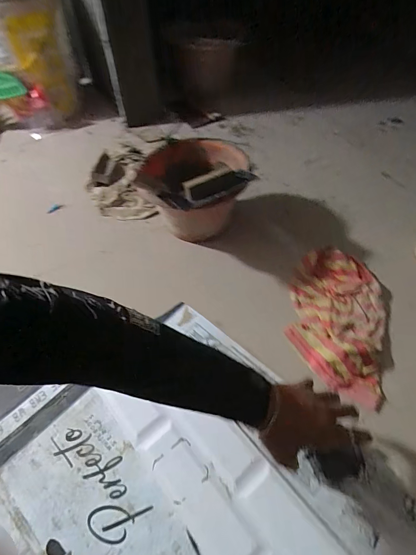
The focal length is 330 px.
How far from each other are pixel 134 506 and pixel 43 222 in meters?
0.736

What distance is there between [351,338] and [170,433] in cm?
36.4

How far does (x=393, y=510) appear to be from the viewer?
47.2 centimetres

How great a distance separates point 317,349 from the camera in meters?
0.606

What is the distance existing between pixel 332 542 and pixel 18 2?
1174 millimetres

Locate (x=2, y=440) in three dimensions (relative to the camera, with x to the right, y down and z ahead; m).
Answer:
(-0.338, 0.267, 0.541)

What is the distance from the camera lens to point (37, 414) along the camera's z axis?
56.6cm

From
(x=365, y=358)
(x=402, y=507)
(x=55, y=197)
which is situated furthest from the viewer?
(x=55, y=197)

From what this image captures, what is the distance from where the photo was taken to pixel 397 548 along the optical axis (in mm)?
446

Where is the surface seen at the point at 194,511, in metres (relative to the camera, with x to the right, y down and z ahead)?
(-0.019, 0.337, 0.475)

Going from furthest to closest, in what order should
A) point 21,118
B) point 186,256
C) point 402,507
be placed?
point 21,118 → point 186,256 → point 402,507

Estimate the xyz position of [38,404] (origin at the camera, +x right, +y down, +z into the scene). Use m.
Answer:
(-0.296, 0.221, 0.576)

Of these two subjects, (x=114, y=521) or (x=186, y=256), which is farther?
(x=186, y=256)

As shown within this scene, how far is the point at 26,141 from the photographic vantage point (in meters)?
0.995

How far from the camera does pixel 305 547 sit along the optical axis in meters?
0.446

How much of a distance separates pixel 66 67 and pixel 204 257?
2.331 feet

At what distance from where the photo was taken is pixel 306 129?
3.335ft

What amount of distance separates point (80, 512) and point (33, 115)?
3.445 ft

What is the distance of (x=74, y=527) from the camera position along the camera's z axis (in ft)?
1.541

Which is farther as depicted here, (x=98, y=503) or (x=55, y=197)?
(x=55, y=197)

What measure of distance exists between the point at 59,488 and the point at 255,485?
29.8cm

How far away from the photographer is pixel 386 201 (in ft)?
3.424

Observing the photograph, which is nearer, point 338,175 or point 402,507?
point 402,507
